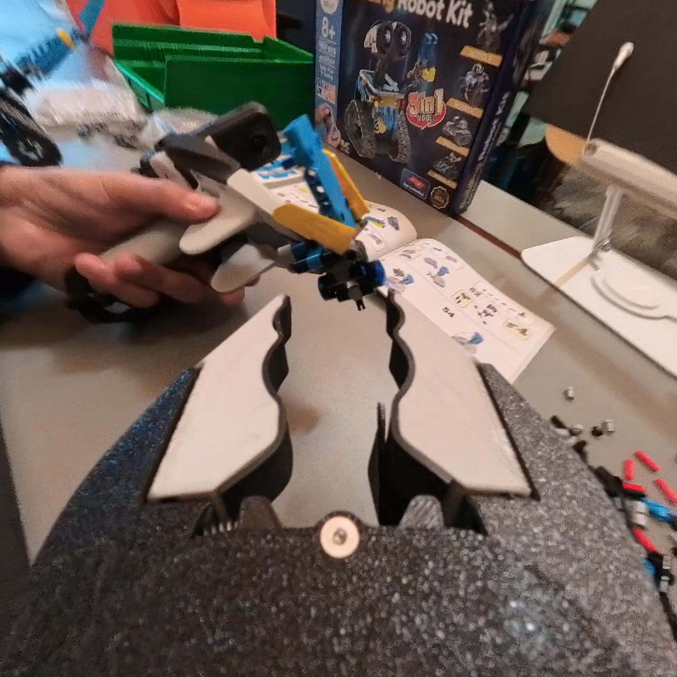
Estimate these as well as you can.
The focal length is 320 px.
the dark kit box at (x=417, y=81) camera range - 395 millimeters
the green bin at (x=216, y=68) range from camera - 450 millimeters
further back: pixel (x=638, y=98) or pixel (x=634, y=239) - pixel (x=634, y=239)
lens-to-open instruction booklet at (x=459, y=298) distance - 332 millimeters
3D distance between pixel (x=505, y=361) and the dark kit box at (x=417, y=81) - 363 millimeters
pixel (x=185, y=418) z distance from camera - 78 millimeters
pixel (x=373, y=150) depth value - 503 millimeters
